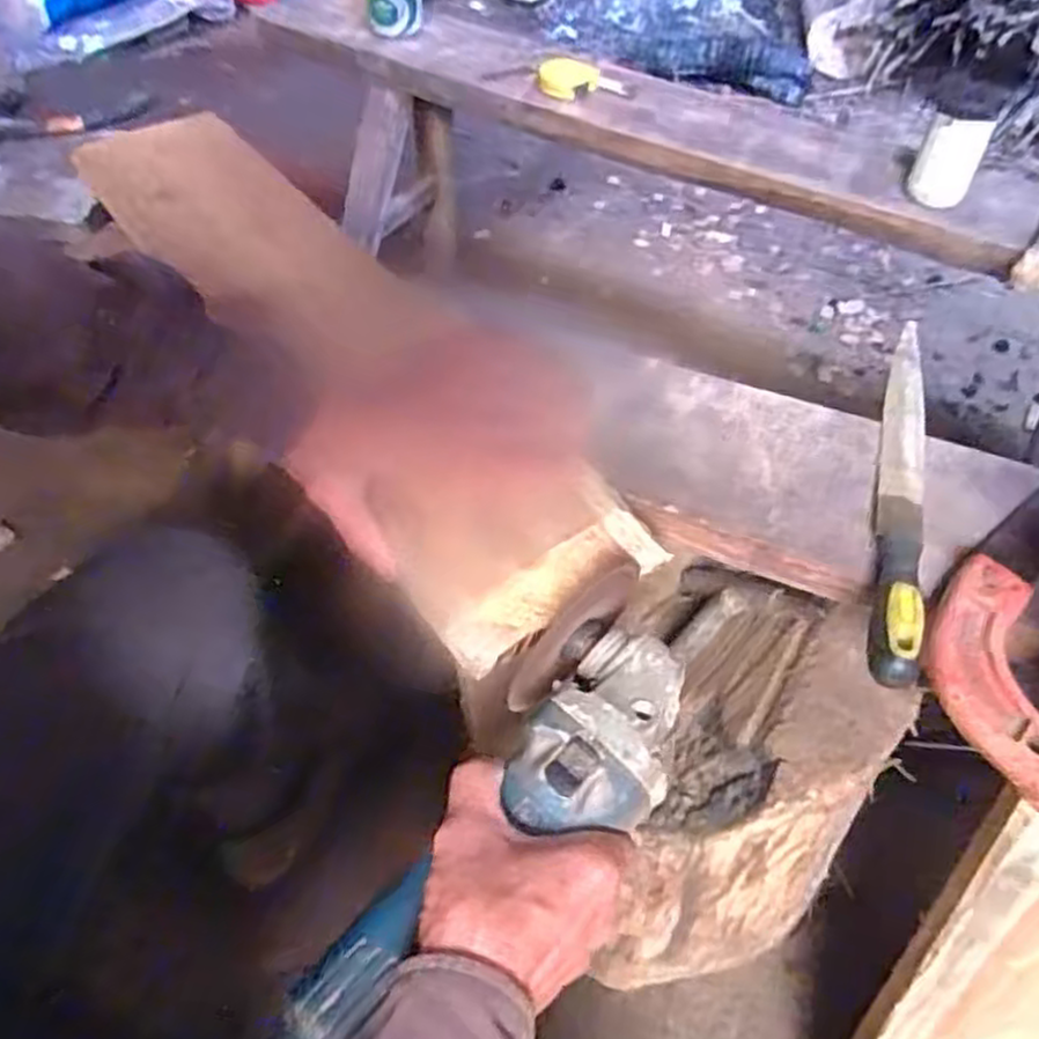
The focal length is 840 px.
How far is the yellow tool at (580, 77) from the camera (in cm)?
90.7
